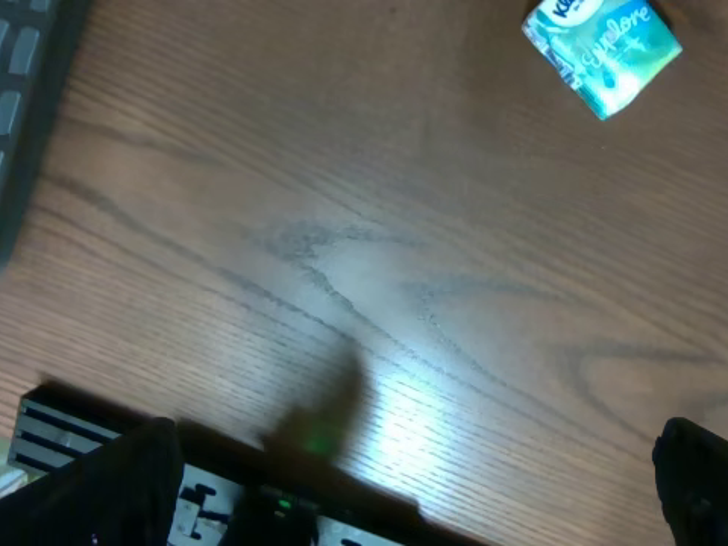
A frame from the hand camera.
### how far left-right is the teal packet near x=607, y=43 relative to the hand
4.2 inches right

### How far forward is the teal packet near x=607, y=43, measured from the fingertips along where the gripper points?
8.9 inches

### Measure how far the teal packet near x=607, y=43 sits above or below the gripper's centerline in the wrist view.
2.7 inches up

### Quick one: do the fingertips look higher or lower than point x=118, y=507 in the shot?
higher

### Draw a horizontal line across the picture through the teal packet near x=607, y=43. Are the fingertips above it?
no

